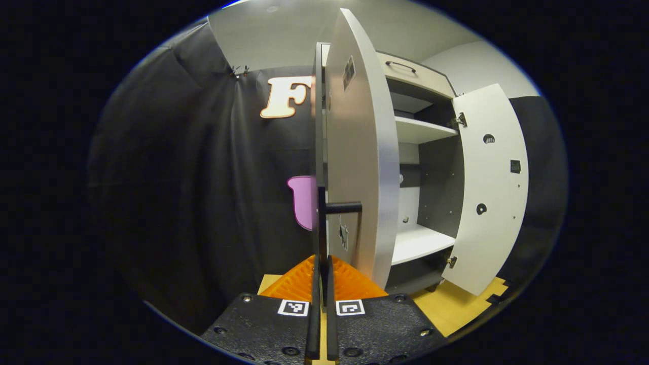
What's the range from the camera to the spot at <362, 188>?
12.6 centimeters from the camera.

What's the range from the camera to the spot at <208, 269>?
52.4 centimeters from the camera.

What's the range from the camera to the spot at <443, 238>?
46.1 centimeters from the camera.

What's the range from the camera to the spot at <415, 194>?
68.0 centimeters from the camera.

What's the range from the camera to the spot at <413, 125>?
40.9 centimeters from the camera.

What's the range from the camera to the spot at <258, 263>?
79.0 centimeters from the camera.

